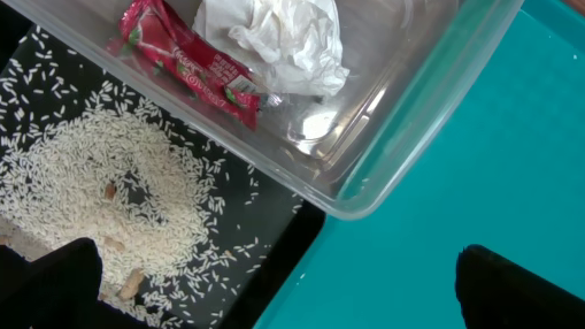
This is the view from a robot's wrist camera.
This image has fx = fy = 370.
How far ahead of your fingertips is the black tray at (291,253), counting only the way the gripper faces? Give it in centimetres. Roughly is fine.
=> The black tray at (291,253) lies ahead of the gripper tips, along the gripper axis, by 15 centimetres.
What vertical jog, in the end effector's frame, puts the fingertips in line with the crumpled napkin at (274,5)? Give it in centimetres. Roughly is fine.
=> For the arm to point straight at the crumpled napkin at (274,5), its up/down shift in the tool frame is 4 centimetres up.
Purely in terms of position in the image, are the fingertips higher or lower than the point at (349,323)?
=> In the image, the fingertips appear higher than the point at (349,323).
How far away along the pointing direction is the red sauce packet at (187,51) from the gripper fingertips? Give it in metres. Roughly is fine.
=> The gripper's remaining advance to be level with the red sauce packet at (187,51) is 0.16 metres.
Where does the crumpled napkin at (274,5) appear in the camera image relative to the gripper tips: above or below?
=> The crumpled napkin at (274,5) appears above the gripper tips in the camera image.
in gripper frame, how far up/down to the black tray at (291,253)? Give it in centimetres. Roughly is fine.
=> The TCP, moving up or down in the gripper frame to center on the black tray at (291,253), needs to go 15 centimetres down.
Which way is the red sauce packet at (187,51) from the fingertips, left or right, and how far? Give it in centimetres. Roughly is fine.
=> Centering the tool tip on the red sauce packet at (187,51) calls for a sideways translation of 6 centimetres to the left.
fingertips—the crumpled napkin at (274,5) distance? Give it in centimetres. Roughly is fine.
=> Distance from the claw tips to the crumpled napkin at (274,5) is estimated at 19 centimetres.
